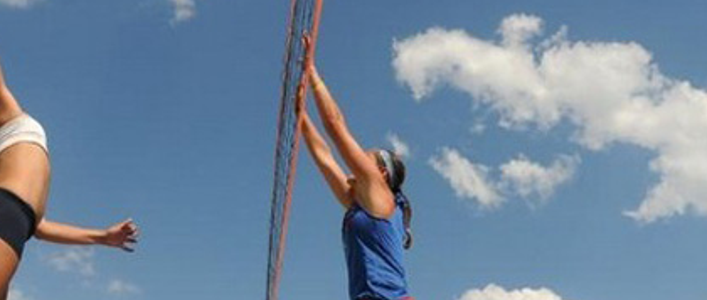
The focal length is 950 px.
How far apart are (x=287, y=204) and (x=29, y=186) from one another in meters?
4.34

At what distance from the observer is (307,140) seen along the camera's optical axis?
722cm

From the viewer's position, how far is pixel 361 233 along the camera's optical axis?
5828 millimetres

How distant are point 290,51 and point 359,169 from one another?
2368mm

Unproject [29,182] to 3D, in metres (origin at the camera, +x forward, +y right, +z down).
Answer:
(4.48, -1.55, 0.16)

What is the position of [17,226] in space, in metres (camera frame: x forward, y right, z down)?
(4.23, -1.52, 0.35)

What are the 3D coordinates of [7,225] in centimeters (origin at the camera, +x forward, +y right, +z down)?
(418, -154, 33)

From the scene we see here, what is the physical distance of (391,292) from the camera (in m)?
5.68

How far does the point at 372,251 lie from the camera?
5.78 metres

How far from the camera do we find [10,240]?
4166 mm

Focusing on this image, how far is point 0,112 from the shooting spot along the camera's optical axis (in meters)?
4.69

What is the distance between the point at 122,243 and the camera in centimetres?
620

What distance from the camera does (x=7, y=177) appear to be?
444cm

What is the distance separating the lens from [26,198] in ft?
14.5
